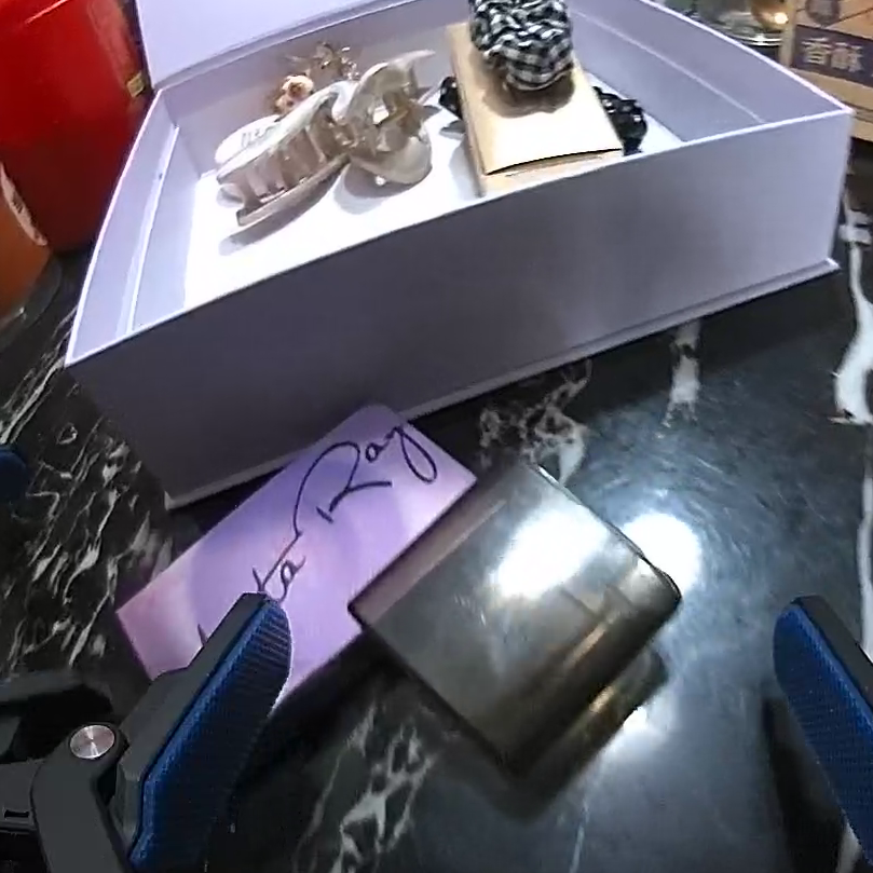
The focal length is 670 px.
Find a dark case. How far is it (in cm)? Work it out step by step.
Pixel: (519, 636)
Opposite edges: (433, 691), (603, 519)
Size in pixels = sqrt((603 - 433)^2 + (691 - 519)^2) = 242 px
Physical size: about 4.1 cm
Depth = focal length * physical size / size in pixels = 670 * 4.1 / 242 = 11.4 cm
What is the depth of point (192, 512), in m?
0.17
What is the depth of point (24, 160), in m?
0.24
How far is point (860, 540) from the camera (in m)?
0.14
